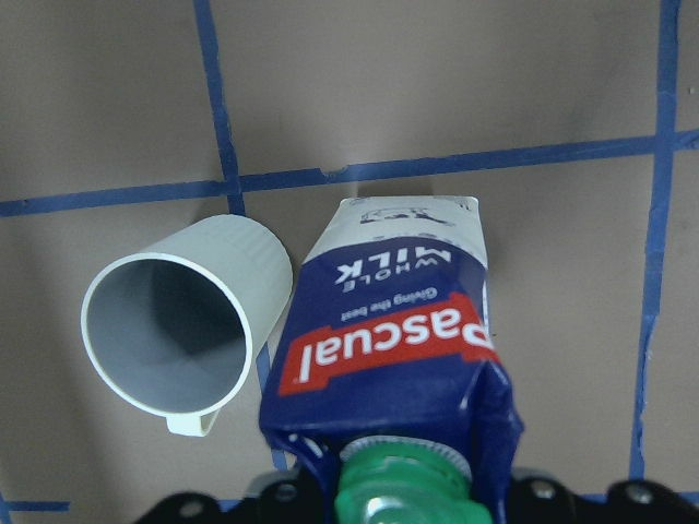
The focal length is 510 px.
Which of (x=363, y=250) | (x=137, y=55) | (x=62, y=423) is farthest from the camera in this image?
(x=62, y=423)

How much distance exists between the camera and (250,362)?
0.768 ft

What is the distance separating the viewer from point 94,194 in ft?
1.030

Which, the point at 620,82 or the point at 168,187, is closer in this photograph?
the point at 620,82

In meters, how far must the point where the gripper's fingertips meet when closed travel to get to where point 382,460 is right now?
0.055

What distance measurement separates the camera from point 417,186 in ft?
0.960

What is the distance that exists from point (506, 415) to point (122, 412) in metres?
0.329

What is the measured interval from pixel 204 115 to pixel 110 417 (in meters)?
0.228

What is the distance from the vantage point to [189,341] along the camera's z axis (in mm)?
298

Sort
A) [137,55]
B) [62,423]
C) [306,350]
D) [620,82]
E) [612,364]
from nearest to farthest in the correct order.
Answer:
1. [306,350]
2. [620,82]
3. [137,55]
4. [612,364]
5. [62,423]

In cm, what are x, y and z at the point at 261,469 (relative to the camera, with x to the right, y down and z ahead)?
(-6.5, 15.0, 36.7)

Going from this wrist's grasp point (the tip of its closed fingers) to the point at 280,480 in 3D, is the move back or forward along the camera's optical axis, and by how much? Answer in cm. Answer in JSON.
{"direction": "back", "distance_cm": 4.1}

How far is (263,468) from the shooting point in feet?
1.202

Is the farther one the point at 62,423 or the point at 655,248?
the point at 62,423

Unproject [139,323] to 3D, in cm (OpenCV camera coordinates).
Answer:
(-11.3, 3.3, 27.0)

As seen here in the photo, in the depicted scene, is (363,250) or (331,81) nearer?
(363,250)

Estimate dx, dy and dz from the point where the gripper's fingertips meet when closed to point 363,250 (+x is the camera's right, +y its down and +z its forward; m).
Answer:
(-0.008, -0.061, 0.008)

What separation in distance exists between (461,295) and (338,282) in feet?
0.126

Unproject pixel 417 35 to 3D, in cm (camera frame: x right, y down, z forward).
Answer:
(3.5, -12.0, 26.9)

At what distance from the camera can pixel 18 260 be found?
333mm

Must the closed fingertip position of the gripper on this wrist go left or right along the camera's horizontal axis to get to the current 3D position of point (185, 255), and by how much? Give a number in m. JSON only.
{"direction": "left", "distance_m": 0.085}

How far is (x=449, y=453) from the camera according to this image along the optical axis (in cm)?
10.9

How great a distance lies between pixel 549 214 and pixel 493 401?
205 mm

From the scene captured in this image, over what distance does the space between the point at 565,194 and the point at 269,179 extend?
0.170 m

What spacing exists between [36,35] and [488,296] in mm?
304

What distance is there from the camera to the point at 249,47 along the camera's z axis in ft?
0.914

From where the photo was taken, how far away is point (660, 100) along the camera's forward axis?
0.874 feet
